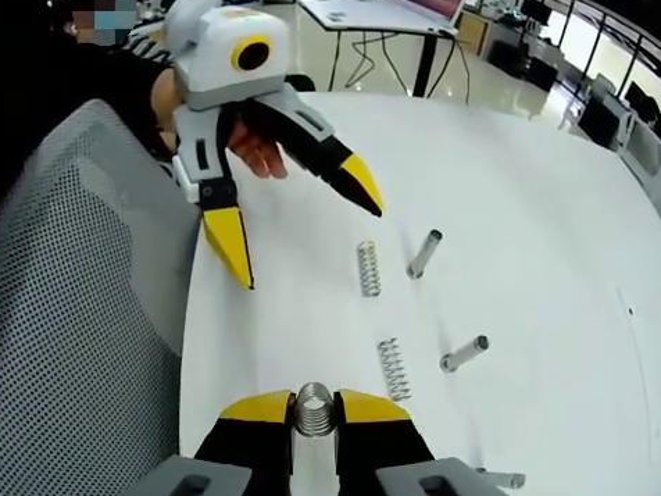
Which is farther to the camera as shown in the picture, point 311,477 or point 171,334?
point 171,334

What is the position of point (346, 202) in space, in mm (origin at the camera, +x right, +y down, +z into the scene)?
(18, -51, 325)

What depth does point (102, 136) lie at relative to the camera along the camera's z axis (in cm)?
18.2

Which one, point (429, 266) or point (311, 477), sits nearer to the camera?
point (311, 477)

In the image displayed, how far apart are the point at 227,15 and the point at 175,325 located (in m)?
0.273

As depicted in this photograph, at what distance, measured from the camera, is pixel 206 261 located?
0.872ft

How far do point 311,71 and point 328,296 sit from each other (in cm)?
234.6

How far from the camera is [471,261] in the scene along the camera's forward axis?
0.949ft

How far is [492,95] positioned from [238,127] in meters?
3.631

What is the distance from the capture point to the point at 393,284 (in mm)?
267

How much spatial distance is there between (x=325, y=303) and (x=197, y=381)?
0.127m

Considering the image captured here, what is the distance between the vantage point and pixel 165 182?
26.4 centimetres

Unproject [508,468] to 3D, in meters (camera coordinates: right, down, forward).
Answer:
(0.161, 0.185, 0.164)

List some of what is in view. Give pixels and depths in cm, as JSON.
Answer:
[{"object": "small coiled metal spring", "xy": [314, 413], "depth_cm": 10.7}]

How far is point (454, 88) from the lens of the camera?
8.063ft

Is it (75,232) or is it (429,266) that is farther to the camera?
(429,266)

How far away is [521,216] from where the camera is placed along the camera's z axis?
0.343 metres

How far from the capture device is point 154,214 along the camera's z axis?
0.260 meters
